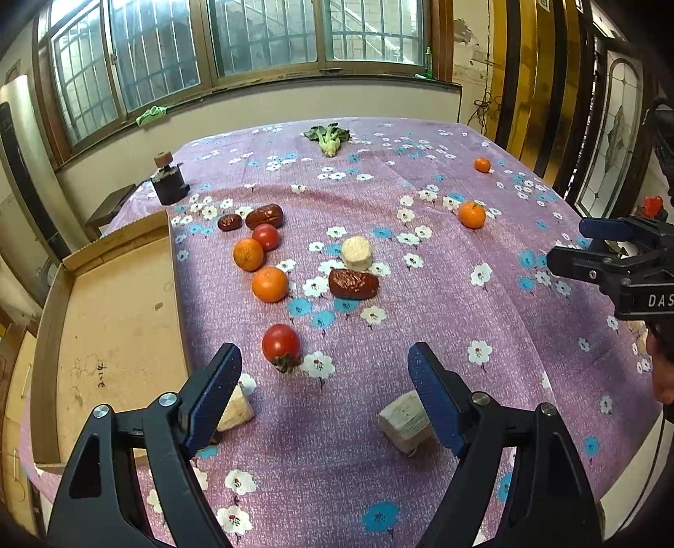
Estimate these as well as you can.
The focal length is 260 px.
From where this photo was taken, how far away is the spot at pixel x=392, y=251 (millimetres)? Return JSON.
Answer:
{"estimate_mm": 268}
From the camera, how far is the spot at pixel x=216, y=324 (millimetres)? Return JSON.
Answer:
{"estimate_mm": 219}
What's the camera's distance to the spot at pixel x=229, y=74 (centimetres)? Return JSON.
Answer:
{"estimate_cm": 107.7}
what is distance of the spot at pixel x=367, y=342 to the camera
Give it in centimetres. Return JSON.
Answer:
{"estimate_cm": 20.0}
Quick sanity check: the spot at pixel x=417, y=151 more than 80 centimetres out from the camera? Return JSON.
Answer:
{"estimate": false}
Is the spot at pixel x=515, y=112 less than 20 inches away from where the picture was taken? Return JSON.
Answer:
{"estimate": false}
